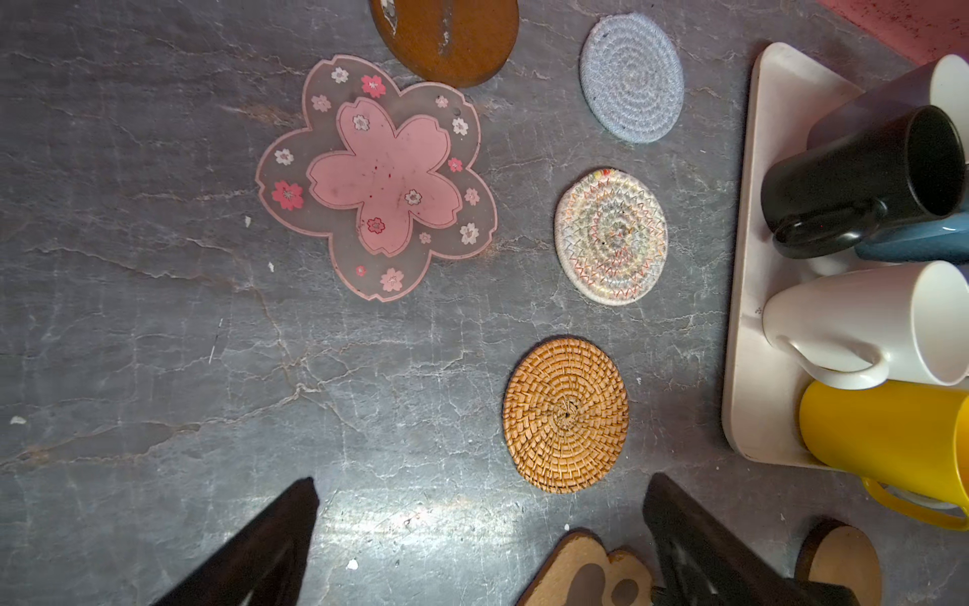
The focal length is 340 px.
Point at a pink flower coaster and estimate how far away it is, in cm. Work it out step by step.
Location: (368, 180)
Edge pixels: (325, 236), (460, 93)
Apparent size = √((460 - 325)² + (236 - 93)²) = 197 px
Real size ≈ 13.9 cm
Distance = focal length × real size / apparent size = 340 × 13.9 / 197 = 24.0 cm
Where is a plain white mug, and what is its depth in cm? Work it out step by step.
Location: (866, 326)
Edge pixels: (864, 270), (869, 387)
Apparent size = √((869 - 864)² + (387 - 270)²) = 117 px
Real size ≈ 8.9 cm
Distance = focal length × real size / apparent size = 340 × 8.9 / 117 = 25.9 cm
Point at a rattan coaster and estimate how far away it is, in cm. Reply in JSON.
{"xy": [567, 409], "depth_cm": 26.0}
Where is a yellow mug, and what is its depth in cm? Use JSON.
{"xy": [856, 423], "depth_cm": 28.8}
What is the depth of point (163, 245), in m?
0.196
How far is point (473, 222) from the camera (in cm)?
24.9
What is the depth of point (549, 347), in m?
0.259
